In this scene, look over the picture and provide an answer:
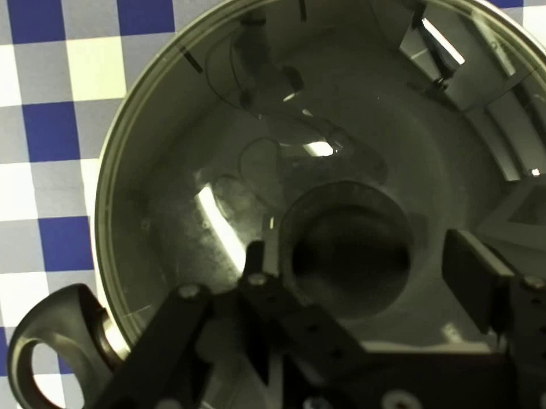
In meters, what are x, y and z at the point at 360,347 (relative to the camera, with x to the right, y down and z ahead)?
(0.019, 0.031, 0.090)

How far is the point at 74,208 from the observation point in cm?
32.6

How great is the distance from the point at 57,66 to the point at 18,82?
32 millimetres

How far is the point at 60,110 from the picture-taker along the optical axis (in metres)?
0.32

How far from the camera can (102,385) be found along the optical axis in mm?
230

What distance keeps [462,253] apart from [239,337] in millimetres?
87

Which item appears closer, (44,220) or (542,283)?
(542,283)

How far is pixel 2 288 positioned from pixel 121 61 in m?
0.21

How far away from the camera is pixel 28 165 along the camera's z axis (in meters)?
0.33

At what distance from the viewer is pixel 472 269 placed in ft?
0.46

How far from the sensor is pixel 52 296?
237mm

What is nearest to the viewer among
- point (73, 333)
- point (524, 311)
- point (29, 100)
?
point (524, 311)

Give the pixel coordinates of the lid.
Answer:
[377,142]

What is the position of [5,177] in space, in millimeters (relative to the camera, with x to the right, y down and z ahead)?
(-205, -21, 328)

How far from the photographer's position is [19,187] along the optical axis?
0.33m

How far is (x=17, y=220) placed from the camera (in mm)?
333

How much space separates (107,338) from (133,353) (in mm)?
160

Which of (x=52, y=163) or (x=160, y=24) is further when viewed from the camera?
(x=52, y=163)
